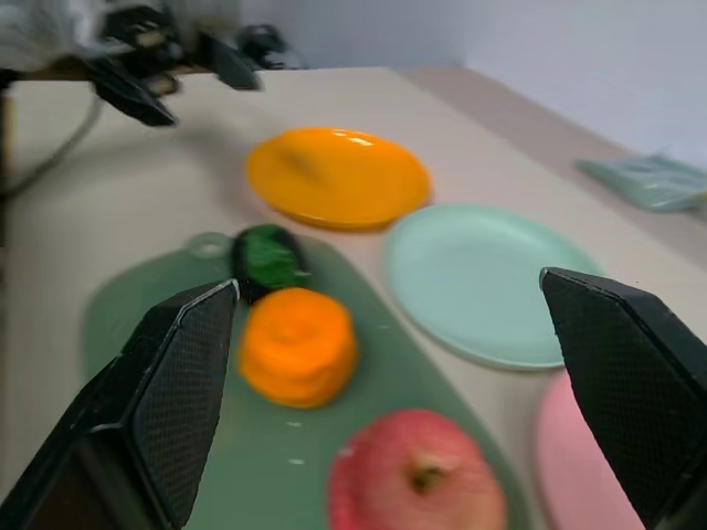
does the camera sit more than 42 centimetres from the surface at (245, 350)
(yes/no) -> No
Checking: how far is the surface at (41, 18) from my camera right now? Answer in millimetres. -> 276 millimetres
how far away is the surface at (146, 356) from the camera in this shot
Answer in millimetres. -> 64 millimetres
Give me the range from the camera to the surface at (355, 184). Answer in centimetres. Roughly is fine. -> 49 centimetres
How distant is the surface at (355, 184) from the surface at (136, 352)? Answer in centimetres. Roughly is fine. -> 44 centimetres
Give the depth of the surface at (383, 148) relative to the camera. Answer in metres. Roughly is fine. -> 0.54 metres
